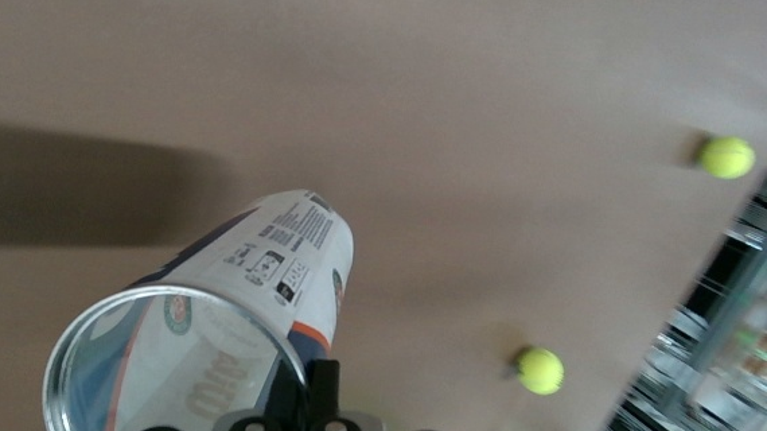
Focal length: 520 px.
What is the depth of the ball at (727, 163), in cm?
86.7
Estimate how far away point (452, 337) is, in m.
0.694
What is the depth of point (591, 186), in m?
0.720
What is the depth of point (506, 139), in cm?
56.1
